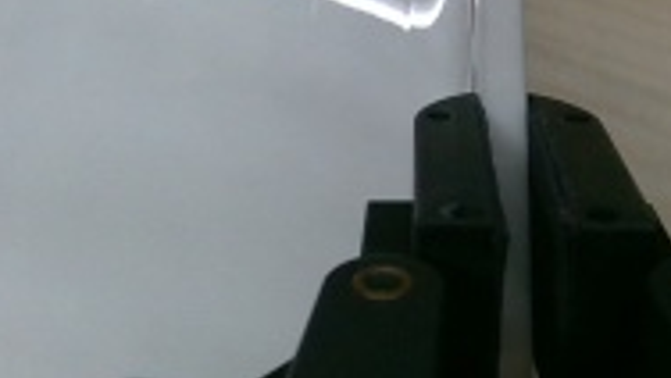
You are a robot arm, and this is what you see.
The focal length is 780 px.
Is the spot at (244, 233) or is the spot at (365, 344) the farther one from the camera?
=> the spot at (244, 233)
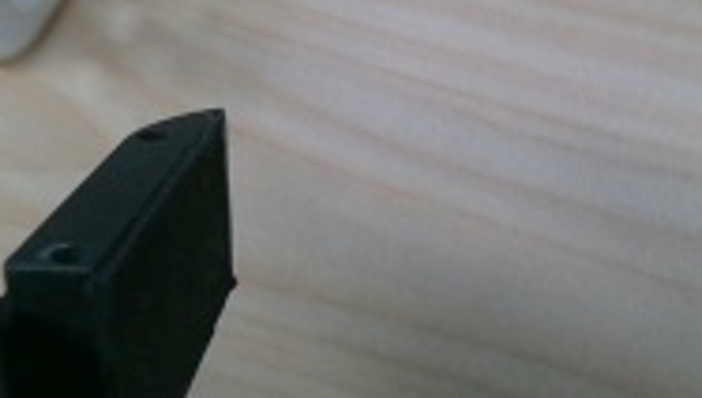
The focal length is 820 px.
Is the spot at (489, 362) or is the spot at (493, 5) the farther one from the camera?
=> the spot at (493, 5)
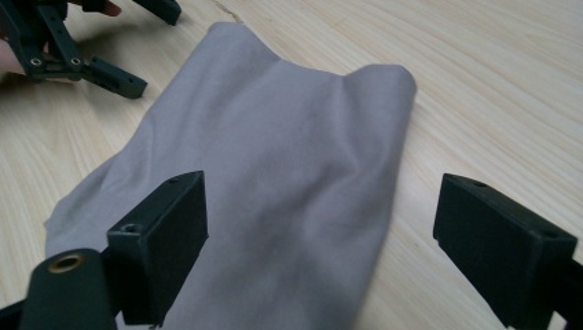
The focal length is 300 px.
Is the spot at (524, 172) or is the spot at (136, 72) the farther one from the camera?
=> the spot at (136, 72)
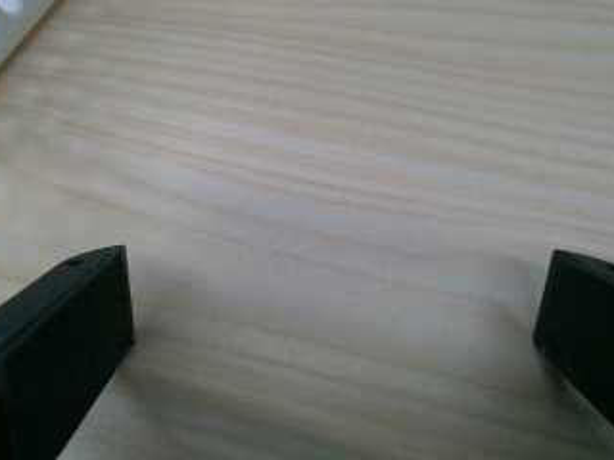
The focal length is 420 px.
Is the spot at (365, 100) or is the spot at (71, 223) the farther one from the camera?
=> the spot at (365, 100)
